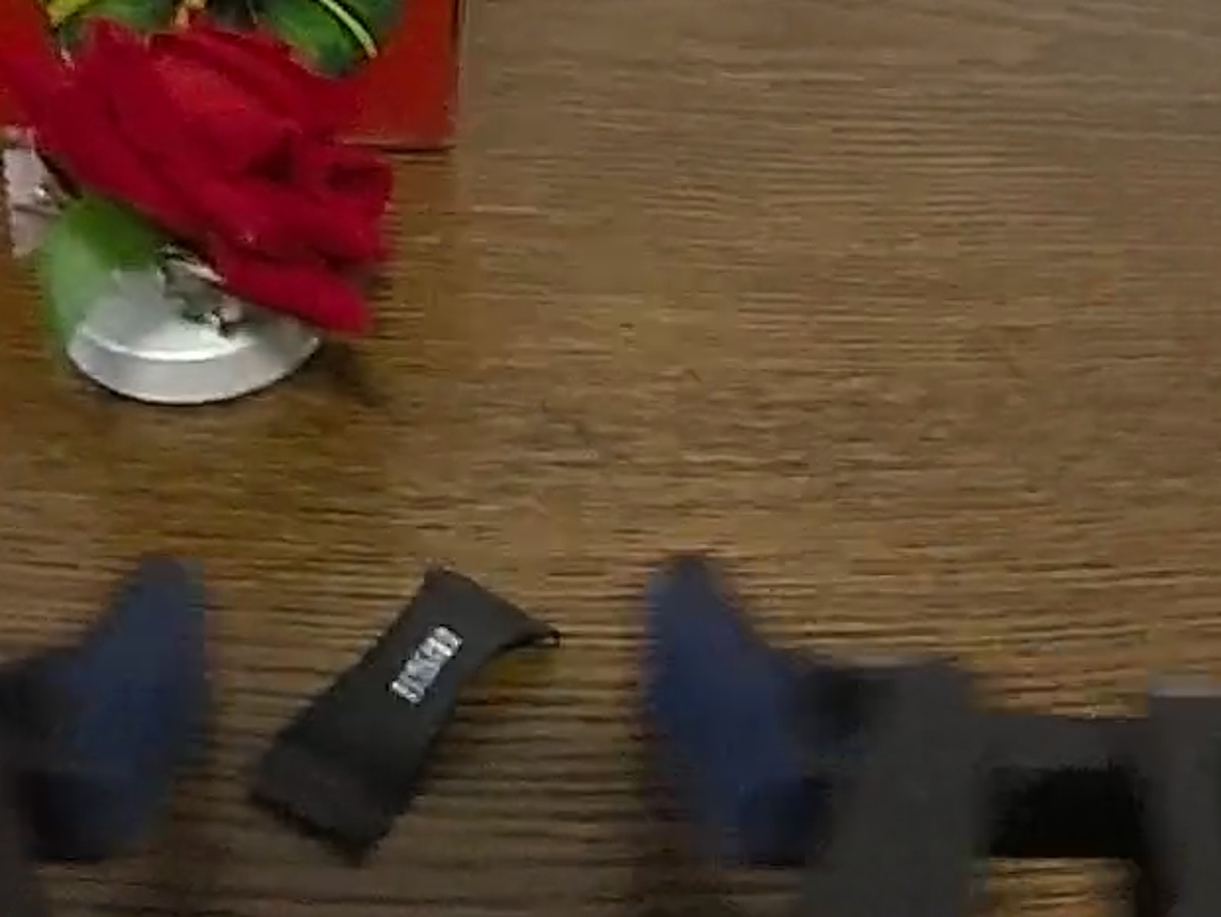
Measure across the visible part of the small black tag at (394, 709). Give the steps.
Physical span ~ 1.4 cm
Edges: (346, 668), (443, 751)
Span in pixels = sqrt((443 - 346)**2 + (751 - 668)**2) = 128 px
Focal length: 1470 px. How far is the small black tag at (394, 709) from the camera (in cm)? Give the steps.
Distance = focal length * physical span / span in pixels = 1470 * 1.4 / 128 = 16.1 cm
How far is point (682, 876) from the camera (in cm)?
14.5
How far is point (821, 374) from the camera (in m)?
0.207
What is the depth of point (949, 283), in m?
0.223
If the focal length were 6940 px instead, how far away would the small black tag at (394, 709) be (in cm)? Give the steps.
Distance = focal length * physical span / span in pixels = 6940 * 1.4 / 128 = 75.9 cm
